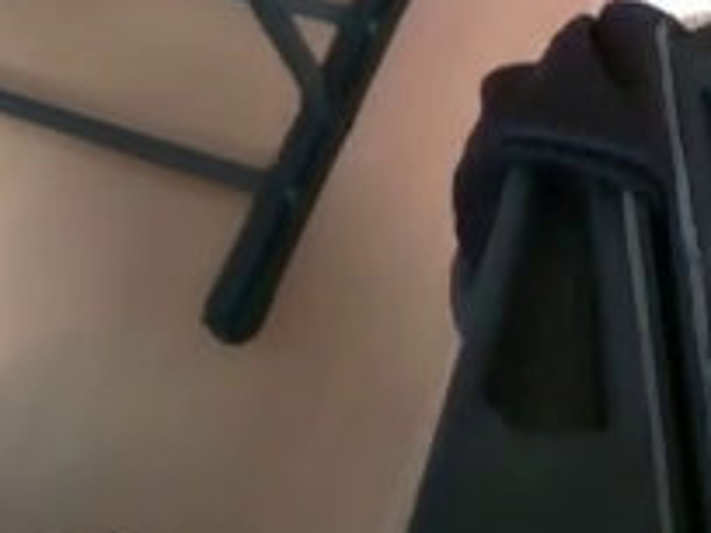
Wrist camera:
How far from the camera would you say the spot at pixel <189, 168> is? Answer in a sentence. The camera is 980 mm from the spot at pixel <189, 168>.
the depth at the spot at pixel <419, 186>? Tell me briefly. Roughly 935 mm.
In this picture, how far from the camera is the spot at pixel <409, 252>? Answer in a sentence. I'd say 918 mm.
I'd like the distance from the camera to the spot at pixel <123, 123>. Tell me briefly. Approximately 1021 mm.
